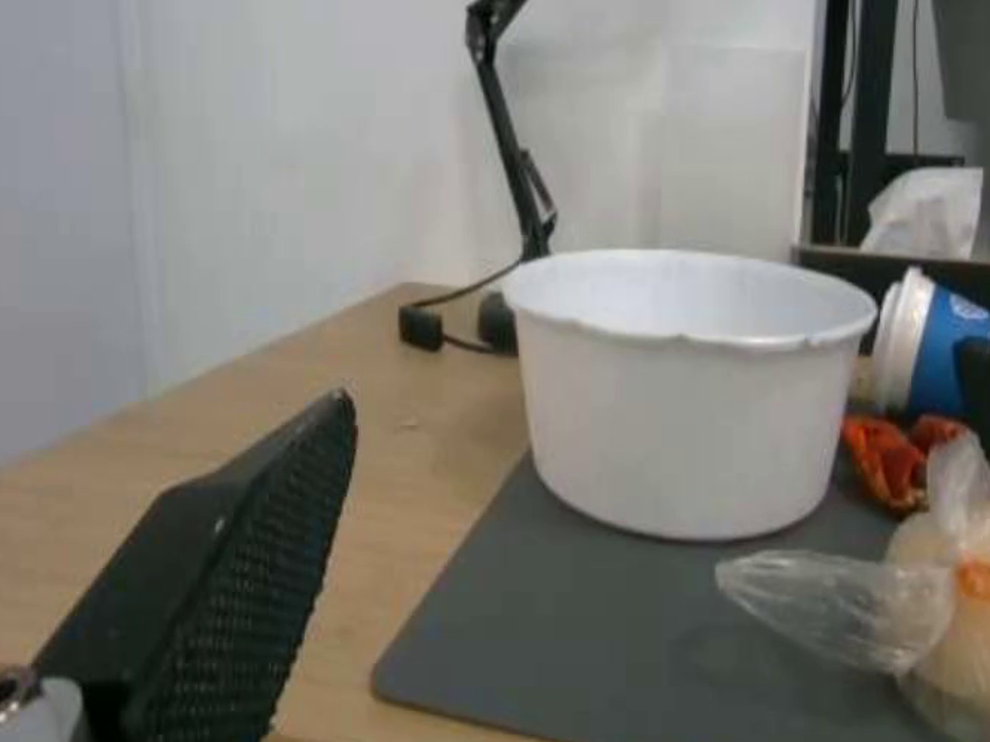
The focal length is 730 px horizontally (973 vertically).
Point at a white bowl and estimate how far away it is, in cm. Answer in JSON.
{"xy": [687, 375], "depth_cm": 36.1}
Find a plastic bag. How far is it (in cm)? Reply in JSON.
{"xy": [959, 617], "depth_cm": 27.0}
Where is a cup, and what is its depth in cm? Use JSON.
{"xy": [925, 320], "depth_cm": 52.8}
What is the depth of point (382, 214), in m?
0.959
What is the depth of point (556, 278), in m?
0.526
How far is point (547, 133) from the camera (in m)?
0.890
